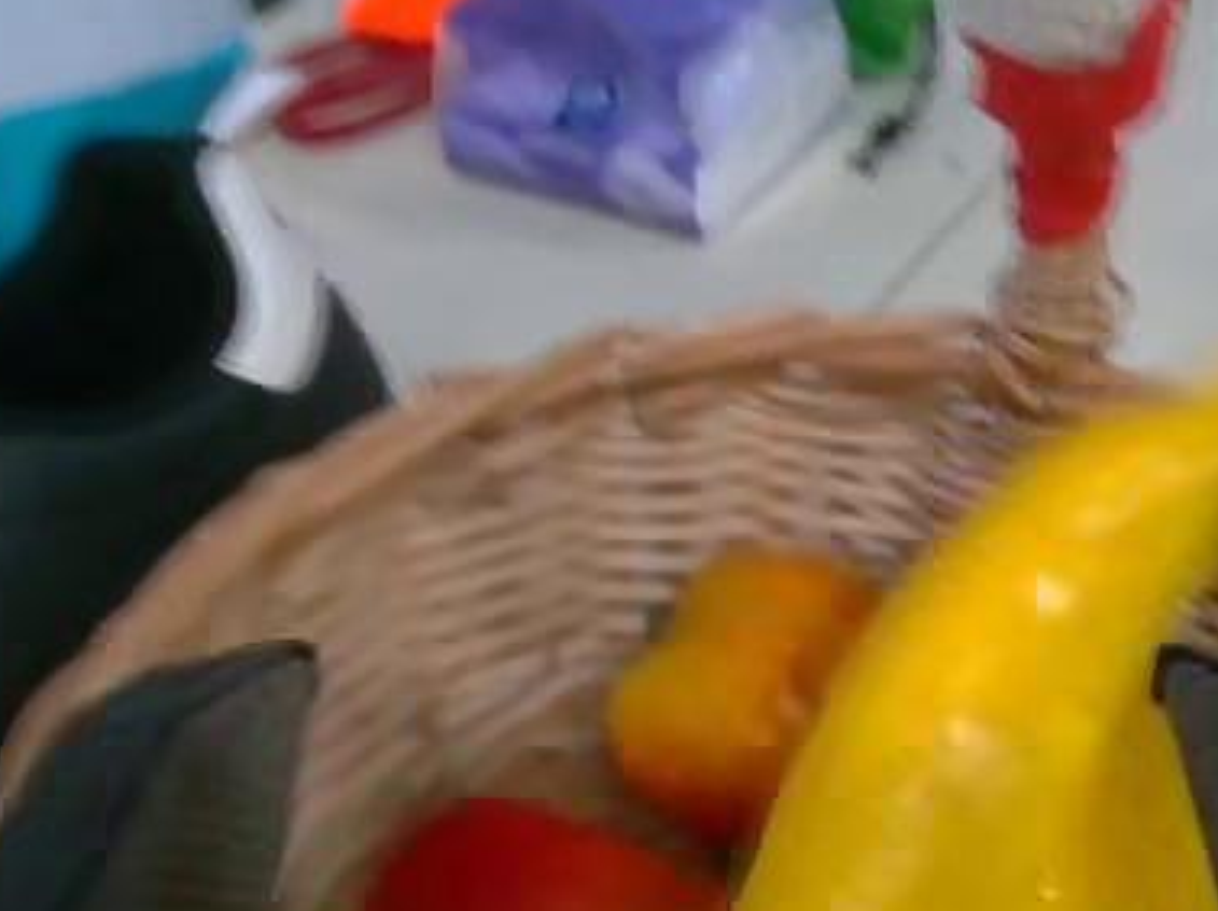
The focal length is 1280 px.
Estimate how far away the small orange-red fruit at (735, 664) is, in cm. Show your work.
True size: about 5.6 cm
Edges: (657, 808), (798, 550)
Size in the image = sqrt((798 - 657)^2 + (808 - 550)^2) = 294 px
Distance = focal length * true size / size in the image = 1280 * 5.6 / 294 = 24.4 cm
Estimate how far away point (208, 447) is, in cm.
26.9
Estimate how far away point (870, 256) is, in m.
0.400
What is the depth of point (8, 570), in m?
0.243
